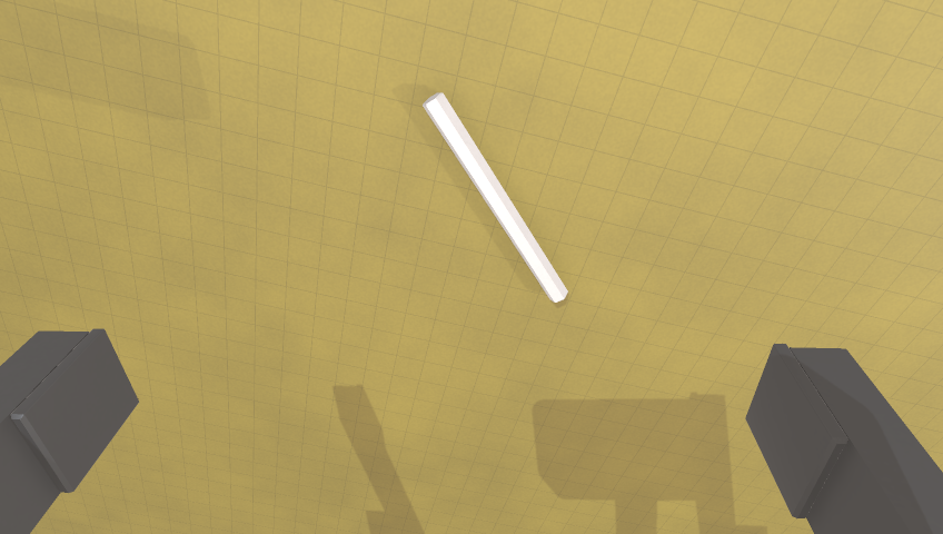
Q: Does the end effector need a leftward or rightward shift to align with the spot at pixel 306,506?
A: left
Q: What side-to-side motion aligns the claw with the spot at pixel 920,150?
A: 11.3 centimeters to the right
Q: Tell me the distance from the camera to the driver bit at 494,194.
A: ~14.3 centimeters
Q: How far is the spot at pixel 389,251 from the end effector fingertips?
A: ~7.5 centimeters
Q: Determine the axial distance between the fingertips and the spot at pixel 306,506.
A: ~7.4 centimeters
